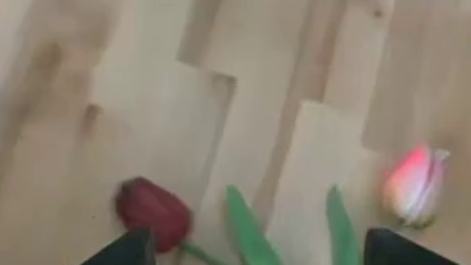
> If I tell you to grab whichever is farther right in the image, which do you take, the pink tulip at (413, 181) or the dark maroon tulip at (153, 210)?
the pink tulip
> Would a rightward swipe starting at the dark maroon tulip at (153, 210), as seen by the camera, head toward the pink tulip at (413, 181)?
yes
